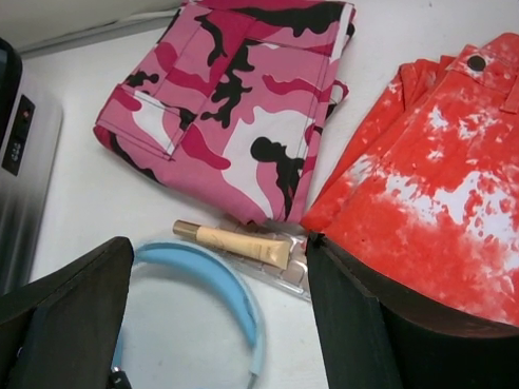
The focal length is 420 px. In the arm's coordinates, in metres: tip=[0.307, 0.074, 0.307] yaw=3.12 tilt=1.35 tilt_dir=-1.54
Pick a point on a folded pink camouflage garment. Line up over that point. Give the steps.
Folded pink camouflage garment: at (231, 93)
Where the gripper would land: (305, 342)
Offset right in the image ~ -0.058 m
Offset up in the image ~ 0.278 m
Image right, in the arm's axes = (cos(yaw), sin(yaw)) = (cos(3.12), sin(3.12)) = (-1.000, 0.022)
Image up, in the arm's axes = (-sin(yaw), cos(yaw)) = (-0.022, -1.000)
Move = offset right * image right + offset up * image up = -0.058 * (-1.000, 0.022) + 0.278 * (-0.022, -1.000) = (0.052, -0.279) m
Goal = tip + move = (0.307, 0.074) + (0.052, -0.279) = (0.359, -0.205) m
Distance to move = sqrt(0.052**2 + (-0.279)**2) = 0.284 m
Lined up before the move (within 0.02 m)? 0.284 >= 0.02, so no
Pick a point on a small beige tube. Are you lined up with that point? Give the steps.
Small beige tube: at (236, 244)
Where the gripper would land: (305, 342)
Offset right in the image ~ -0.058 m
Offset up in the image ~ 0.095 m
Image right, in the arm's axes = (cos(yaw), sin(yaw)) = (cos(3.12), sin(3.12)) = (-1.000, 0.022)
Image up, in the arm's axes = (-sin(yaw), cos(yaw)) = (-0.022, -1.000)
Move = offset right * image right + offset up * image up = -0.058 * (-1.000, 0.022) + 0.095 * (-0.022, -1.000) = (0.056, -0.096) m
Goal = tip + move = (0.307, 0.074) + (0.056, -0.096) = (0.363, -0.022) m
Distance to move = sqrt(0.056**2 + (-0.096)**2) = 0.111 m
Lined up (within 0.02 m)? 0.111 >= 0.02, so no
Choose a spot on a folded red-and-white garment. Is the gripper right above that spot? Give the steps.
Folded red-and-white garment: at (463, 188)
Where the gripper would land: (305, 342)
Offset right in the image ~ 0.160 m
Offset up in the image ~ 0.122 m
Image right, in the arm's axes = (cos(yaw), sin(yaw)) = (cos(3.12), sin(3.12)) = (-1.000, 0.022)
Image up, in the arm's axes = (-sin(yaw), cos(yaw)) = (-0.022, -1.000)
Move = offset right * image right + offset up * image up = 0.160 * (-1.000, 0.022) + 0.122 * (-0.022, -1.000) = (-0.163, -0.118) m
Goal = tip + move = (0.307, 0.074) + (-0.163, -0.118) = (0.144, -0.044) m
Distance to move = sqrt((-0.163)**2 + (-0.118)**2) = 0.201 m
Lined up (within 0.02 m)? 0.201 >= 0.02, so no
